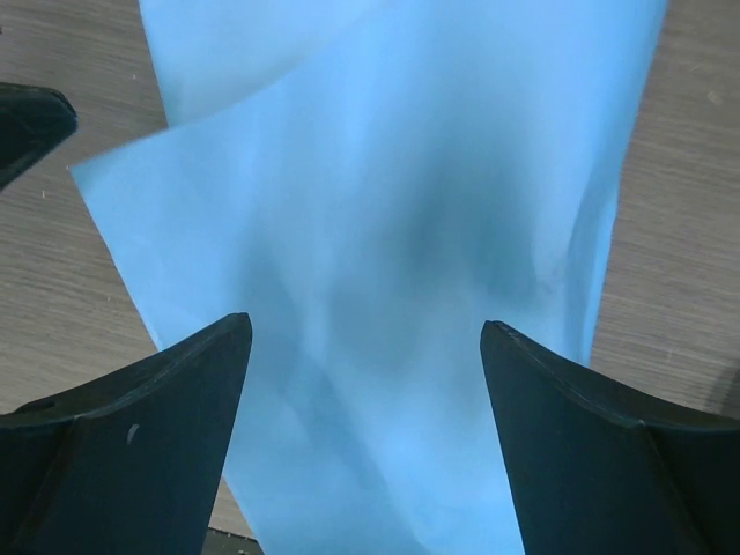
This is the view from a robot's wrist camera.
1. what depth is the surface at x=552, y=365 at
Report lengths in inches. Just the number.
4.0
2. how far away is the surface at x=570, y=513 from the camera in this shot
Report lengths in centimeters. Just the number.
8.6
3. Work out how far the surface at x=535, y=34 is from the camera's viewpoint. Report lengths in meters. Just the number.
0.177
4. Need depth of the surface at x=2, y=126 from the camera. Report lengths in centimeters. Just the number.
12.0
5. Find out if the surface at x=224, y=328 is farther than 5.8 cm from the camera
yep
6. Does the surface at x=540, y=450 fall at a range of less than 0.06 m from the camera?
nope
